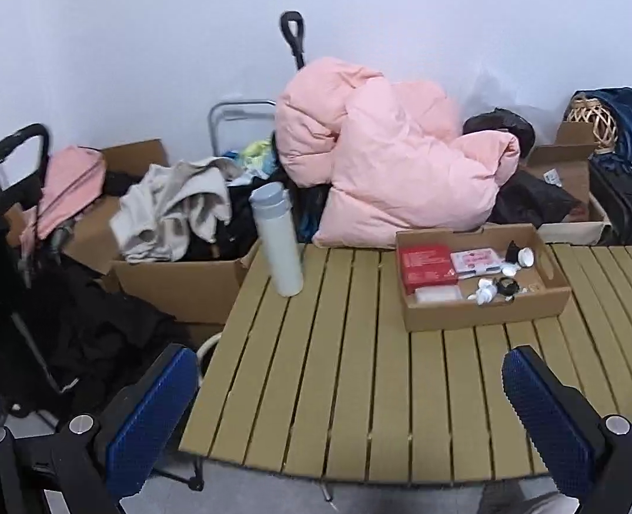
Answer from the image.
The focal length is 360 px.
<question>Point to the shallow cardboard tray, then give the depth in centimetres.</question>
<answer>492,314, 56.6 centimeters</answer>
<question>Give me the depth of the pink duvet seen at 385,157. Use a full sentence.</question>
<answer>The pink duvet seen at 385,157 appears at a camera distance of 70.0 centimeters.</answer>
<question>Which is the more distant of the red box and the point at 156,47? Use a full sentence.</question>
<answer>Between the red box and the point at 156,47, the more distant from the lens is the point at 156,47.</answer>
